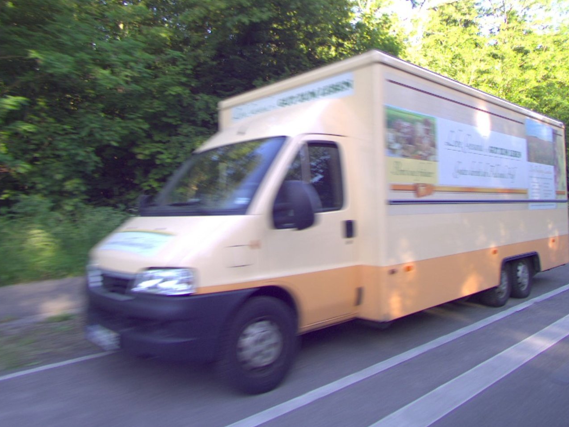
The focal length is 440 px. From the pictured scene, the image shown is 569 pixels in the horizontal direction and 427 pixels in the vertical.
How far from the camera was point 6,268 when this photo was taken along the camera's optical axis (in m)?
7.11

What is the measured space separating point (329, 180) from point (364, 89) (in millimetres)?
951

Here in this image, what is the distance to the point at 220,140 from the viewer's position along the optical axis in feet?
15.3

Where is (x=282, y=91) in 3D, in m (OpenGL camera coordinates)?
(-0.02, 1.34, -4.94)

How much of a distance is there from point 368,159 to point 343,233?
72 cm

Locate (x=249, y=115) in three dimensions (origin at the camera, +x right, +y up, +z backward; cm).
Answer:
(-41, 110, -506)

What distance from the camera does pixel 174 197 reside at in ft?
15.5

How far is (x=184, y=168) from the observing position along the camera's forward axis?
485cm

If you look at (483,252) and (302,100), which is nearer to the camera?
(302,100)

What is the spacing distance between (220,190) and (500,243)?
374 cm

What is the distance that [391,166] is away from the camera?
163 inches

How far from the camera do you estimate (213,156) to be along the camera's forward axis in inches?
206

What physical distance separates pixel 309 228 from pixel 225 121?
99.5 inches

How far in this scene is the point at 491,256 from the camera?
5.57 meters

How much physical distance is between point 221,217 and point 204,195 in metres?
0.60

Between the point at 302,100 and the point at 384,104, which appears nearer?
the point at 384,104

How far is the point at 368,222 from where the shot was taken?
419 centimetres

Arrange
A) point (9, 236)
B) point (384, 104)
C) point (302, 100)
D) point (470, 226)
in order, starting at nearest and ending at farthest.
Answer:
point (384, 104) < point (302, 100) < point (470, 226) < point (9, 236)

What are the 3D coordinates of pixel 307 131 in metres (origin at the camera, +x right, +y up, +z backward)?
(0.20, 0.70, -3.88)

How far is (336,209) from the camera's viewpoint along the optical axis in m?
3.97

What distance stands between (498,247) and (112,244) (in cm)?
461

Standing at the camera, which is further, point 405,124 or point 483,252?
point 483,252

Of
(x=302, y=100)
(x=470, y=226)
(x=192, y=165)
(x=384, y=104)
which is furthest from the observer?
(x=470, y=226)
